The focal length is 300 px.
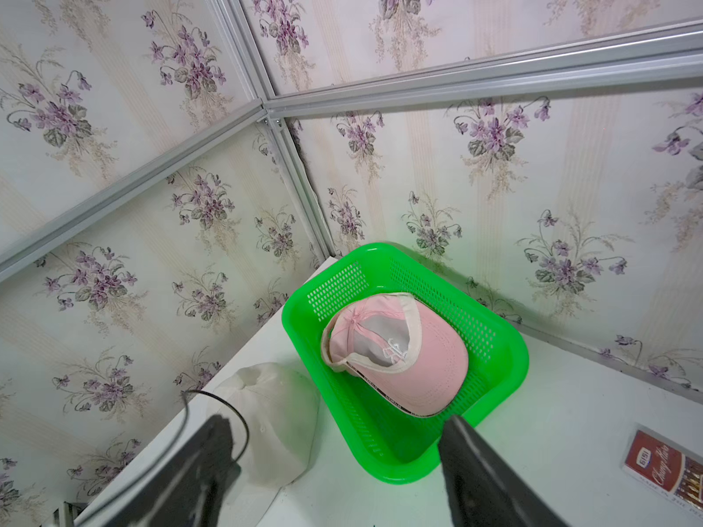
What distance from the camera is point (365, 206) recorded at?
658 millimetres

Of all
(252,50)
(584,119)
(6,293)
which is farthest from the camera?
(252,50)

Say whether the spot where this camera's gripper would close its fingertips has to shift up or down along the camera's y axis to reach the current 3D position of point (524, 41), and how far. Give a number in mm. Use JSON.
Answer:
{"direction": "up", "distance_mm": 272}

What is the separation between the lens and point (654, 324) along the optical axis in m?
0.417

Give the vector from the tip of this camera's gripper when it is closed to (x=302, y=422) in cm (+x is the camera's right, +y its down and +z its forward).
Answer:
(-7.2, 18.8, 37.5)

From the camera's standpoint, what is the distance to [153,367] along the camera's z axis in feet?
1.937

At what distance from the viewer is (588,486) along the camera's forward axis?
37.0 centimetres

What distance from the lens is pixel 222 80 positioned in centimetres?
55.2

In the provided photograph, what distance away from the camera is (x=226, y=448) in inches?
3.26

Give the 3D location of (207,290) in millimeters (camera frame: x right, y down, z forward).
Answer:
(-324, 57, 638)

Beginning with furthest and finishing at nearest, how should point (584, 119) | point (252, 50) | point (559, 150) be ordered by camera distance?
point (252, 50) > point (559, 150) > point (584, 119)

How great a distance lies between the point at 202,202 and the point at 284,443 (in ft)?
1.469

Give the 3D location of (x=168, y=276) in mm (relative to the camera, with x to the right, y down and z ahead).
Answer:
(-372, 24, 572)

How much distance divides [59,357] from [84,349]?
0.110 ft

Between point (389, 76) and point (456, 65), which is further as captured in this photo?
point (389, 76)

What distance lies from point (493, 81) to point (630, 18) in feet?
0.353

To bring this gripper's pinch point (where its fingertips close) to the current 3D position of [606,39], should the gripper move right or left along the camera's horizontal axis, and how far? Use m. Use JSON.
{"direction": "right", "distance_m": 0.224}

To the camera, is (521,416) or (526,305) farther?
(526,305)

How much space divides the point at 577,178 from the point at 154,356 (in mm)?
765

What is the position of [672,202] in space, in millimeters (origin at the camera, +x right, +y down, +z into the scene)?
(335, -60, 337)

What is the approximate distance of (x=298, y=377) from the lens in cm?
49.7

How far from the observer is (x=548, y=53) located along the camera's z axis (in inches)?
11.45

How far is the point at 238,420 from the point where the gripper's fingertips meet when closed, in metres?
0.388

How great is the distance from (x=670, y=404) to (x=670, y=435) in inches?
1.54

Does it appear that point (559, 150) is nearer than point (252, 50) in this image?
Yes

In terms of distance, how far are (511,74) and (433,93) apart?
82mm

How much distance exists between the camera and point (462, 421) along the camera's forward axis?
87 millimetres
